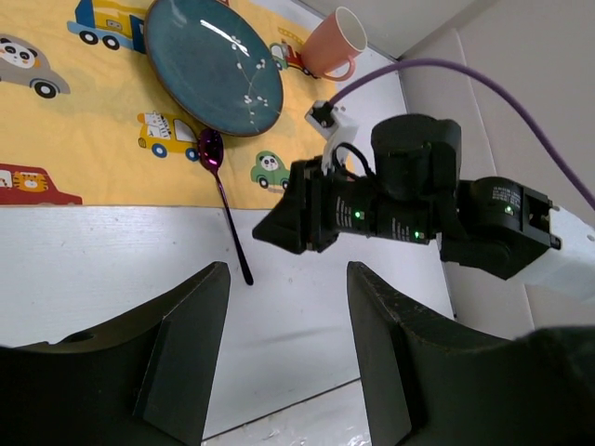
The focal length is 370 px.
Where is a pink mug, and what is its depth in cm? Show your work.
Pixel: (339, 39)
Edges: (312, 73), (361, 24)
Apparent size = sqrt((361 - 312)**2 + (73 - 24)**2) = 69 px
Physical size ~ 11.7 cm
Distance = focal length * physical size / apparent size = 370 * 11.7 / 69 = 62.7 cm
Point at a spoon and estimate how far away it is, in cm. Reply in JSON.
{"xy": [209, 139], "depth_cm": 47.4}
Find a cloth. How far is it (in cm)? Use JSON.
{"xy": [85, 102], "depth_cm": 38.8}
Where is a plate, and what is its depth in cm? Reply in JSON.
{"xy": [211, 60], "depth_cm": 51.3}
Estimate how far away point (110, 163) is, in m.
0.391
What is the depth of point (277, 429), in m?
0.448
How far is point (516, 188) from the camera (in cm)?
31.7
